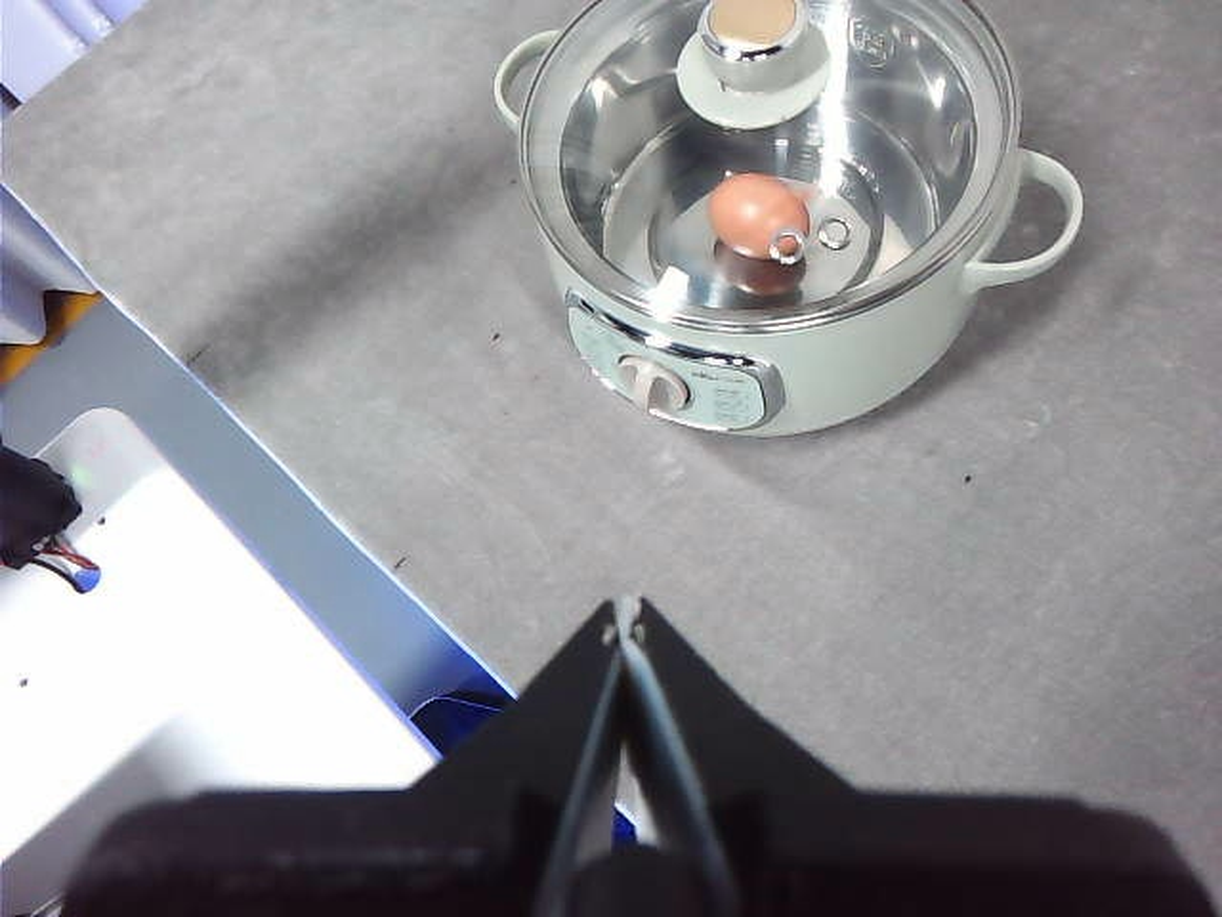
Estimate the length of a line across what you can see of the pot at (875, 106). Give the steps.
Physical size ≈ 22.6 cm
Opposite edges: (550, 265), (1018, 115)
Size in the image = sqrt((1018 - 550)^2 + (265 - 115)^2) = 491 px
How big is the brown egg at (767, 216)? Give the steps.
Physical size ≈ 5.5 cm
Opposite edges: (709, 216), (808, 216)
Size in the image = 808 - 709 = 99 px
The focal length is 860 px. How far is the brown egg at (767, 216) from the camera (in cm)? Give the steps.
Depth = focal length * physical size / size in the image = 860 * 5.5 / 99 = 47.8 cm
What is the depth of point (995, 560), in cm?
45.9
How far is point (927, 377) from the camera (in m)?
0.503
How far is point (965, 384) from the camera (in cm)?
49.8
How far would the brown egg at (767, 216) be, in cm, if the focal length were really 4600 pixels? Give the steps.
Depth = focal length * physical size / size in the image = 4600 * 5.5 / 99 = 255.6 cm
